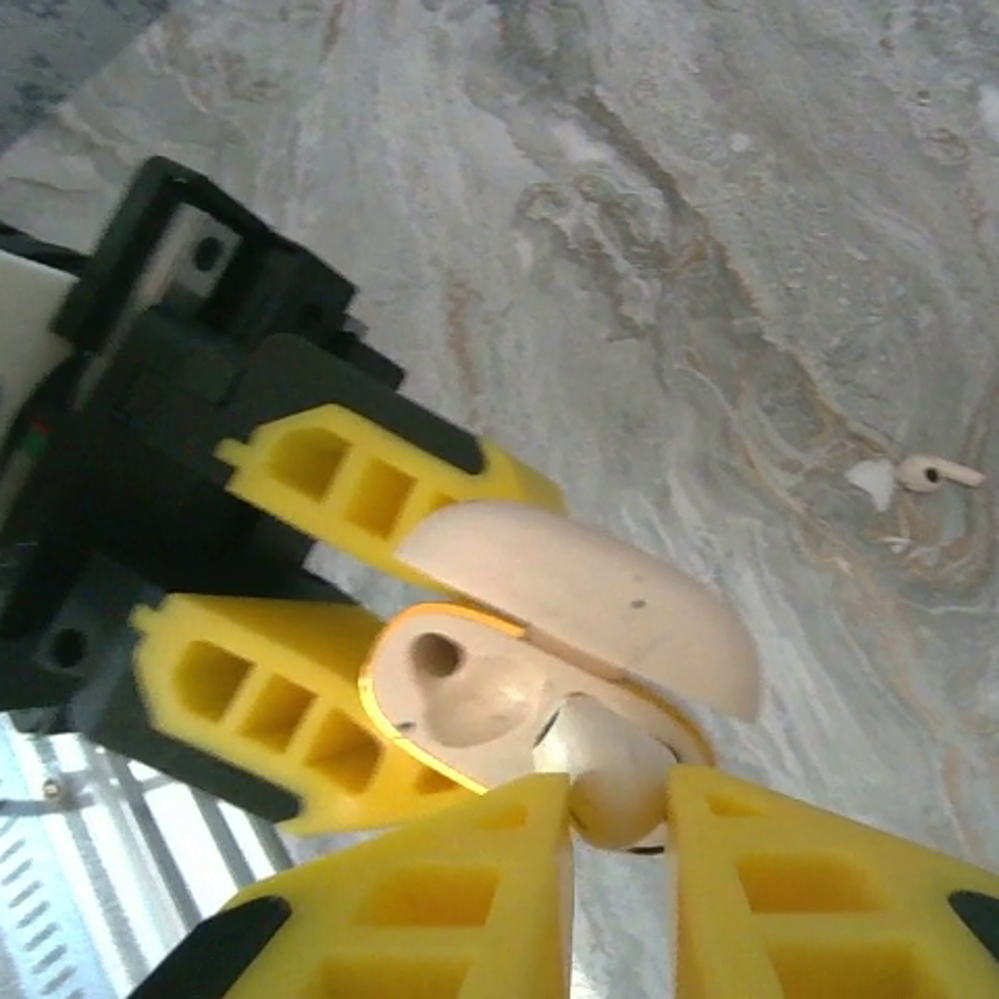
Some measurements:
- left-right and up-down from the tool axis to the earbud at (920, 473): right by 11.9 cm, down by 5.2 cm
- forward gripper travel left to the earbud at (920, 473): 21.7 cm
